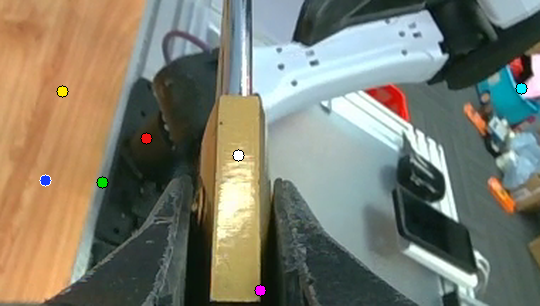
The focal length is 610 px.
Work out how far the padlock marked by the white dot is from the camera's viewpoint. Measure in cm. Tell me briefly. Depth: 11.7 cm.
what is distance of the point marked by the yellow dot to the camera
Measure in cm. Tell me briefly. 57.4 cm from the camera.
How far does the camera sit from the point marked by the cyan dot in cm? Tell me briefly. Looks like 371.9 cm.
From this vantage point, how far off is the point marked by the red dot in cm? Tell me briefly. Somewhere near 55.7 cm.
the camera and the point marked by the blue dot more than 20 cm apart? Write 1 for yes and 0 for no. 1
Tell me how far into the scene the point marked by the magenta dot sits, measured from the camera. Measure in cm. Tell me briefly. I'd estimate 10.3 cm.
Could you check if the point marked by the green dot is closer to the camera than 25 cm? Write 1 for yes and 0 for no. 0
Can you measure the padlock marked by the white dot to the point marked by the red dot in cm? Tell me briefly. Close to 45.4 cm.
